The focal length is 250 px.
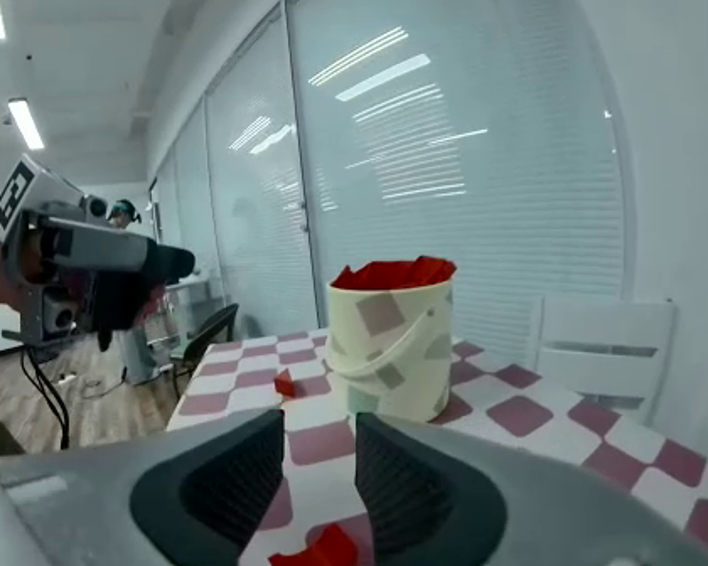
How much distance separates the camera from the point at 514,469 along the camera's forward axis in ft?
0.18

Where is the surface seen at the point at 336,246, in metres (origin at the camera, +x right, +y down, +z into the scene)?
(-0.074, -0.155, 1.076)

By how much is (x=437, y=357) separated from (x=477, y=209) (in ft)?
1.81

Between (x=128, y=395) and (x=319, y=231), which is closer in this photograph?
(x=319, y=231)

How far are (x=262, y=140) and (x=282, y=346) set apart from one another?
3.907ft

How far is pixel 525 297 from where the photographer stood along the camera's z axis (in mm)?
650

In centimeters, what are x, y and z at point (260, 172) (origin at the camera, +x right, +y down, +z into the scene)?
(-51.5, -62.6, 131.0)

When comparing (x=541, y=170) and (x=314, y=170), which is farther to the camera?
(x=314, y=170)

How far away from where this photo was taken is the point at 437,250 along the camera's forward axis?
0.80 metres

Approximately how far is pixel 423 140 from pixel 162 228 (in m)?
3.90

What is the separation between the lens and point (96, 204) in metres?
0.16

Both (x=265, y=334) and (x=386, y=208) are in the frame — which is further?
(x=265, y=334)

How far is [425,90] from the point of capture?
69.9 cm

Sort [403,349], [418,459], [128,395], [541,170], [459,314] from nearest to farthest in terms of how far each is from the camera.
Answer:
[418,459] → [403,349] → [541,170] → [459,314] → [128,395]

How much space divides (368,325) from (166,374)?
2608 mm

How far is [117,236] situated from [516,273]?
0.80 metres

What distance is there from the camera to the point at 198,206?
201.0 centimetres

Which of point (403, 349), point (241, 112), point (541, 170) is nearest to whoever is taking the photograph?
point (403, 349)

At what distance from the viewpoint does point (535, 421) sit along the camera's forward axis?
0.926 feet

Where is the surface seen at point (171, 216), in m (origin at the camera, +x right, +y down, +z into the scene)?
(-2.281, -0.863, 2.693)

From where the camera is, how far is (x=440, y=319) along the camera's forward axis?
0.30 meters

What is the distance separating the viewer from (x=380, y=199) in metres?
0.90

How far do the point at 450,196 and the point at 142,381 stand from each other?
2737mm
